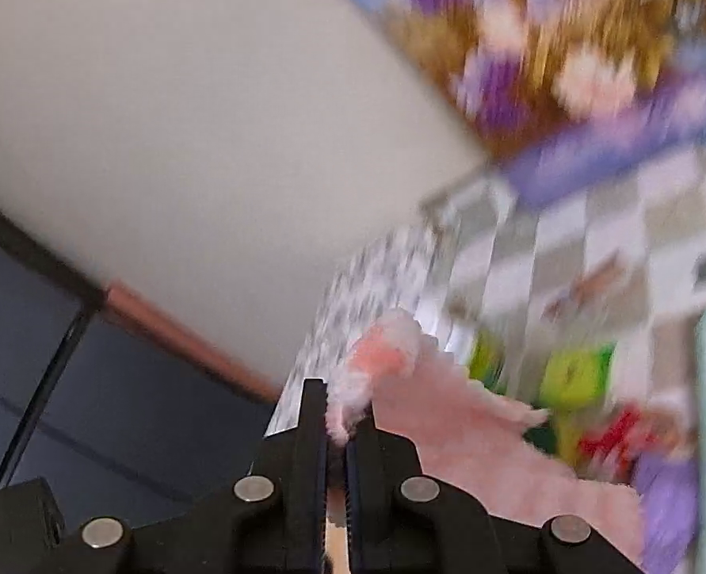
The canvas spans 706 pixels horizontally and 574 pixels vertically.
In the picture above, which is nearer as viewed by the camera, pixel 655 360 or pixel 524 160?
pixel 655 360

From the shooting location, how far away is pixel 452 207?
65.1 cm

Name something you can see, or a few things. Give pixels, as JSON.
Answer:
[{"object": "bunched pink cloth", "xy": [383, 364]}]

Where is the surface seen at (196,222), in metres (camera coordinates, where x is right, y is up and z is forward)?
(-0.345, 0.141, 1.027)

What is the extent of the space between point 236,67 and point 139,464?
125.6cm

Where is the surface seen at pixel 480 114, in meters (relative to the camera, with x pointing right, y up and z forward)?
(0.138, 0.182, 0.486)

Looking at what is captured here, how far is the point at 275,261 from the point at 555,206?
26.46 inches

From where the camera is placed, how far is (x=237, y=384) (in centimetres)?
172.2

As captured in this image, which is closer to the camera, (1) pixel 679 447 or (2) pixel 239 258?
(1) pixel 679 447

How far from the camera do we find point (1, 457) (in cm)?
110.0

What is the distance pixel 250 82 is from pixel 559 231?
0.476 meters

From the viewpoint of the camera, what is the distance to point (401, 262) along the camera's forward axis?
29.50 inches

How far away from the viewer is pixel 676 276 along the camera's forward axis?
1.087 feet

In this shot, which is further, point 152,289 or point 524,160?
point 152,289

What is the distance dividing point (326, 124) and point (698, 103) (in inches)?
20.02

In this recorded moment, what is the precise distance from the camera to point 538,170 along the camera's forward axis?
490 mm

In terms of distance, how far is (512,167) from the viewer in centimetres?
50.7

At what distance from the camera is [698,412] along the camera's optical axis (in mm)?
262
